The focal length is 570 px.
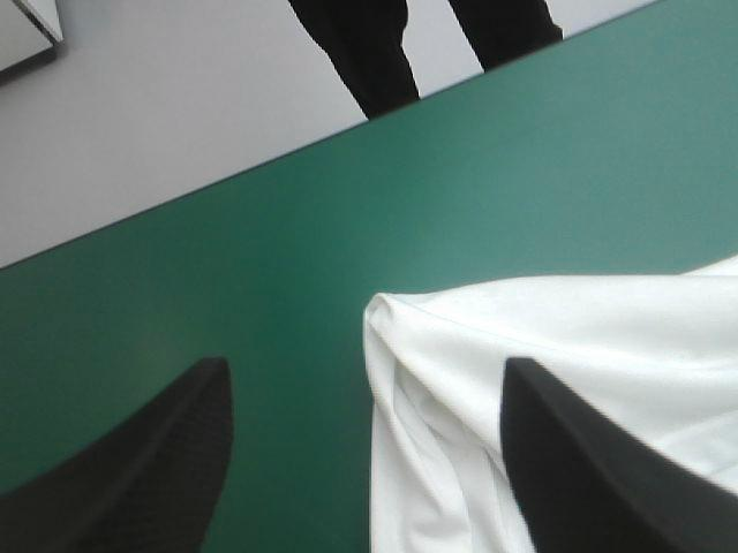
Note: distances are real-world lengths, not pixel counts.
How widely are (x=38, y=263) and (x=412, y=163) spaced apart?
0.872 ft

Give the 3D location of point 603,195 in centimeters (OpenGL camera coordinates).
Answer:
(13.5, 3.0, -32.4)

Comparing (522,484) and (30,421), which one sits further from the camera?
(30,421)

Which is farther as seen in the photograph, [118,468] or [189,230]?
[189,230]

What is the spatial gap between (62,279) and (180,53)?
4.996 feet

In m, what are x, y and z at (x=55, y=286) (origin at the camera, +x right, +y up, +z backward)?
(-0.206, -0.026, -0.384)

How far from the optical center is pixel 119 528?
69mm

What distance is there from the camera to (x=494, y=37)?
80.5 cm

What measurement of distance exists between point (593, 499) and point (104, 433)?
1.050 feet

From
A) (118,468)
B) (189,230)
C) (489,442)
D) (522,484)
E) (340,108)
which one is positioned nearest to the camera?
(118,468)

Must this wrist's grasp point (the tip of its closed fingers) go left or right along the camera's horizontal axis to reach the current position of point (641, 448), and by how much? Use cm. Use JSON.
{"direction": "right", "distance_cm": 3.8}

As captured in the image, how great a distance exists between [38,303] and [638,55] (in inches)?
16.42

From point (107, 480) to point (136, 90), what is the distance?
6.003ft

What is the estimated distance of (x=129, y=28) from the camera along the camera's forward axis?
6.036ft

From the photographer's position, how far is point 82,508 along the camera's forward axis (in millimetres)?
66

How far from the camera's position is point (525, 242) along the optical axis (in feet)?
1.059

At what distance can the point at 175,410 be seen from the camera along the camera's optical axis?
3.63 inches

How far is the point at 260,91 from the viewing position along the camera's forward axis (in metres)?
1.595

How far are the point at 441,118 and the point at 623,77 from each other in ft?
0.368

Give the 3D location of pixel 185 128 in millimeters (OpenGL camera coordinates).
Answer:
(-500, 335, -1599)

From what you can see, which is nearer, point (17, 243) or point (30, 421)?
point (30, 421)

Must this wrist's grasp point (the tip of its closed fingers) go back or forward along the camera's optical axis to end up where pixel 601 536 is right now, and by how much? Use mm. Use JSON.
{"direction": "back", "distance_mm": 45}

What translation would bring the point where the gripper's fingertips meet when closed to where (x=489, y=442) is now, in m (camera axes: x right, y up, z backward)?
(0.059, -0.063, -0.158)

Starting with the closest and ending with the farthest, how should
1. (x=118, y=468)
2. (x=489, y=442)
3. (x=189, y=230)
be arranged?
(x=118, y=468), (x=489, y=442), (x=189, y=230)

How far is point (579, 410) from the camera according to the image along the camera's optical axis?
3.68 inches

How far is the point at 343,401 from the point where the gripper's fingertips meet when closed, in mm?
196

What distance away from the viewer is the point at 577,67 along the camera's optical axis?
1.195ft
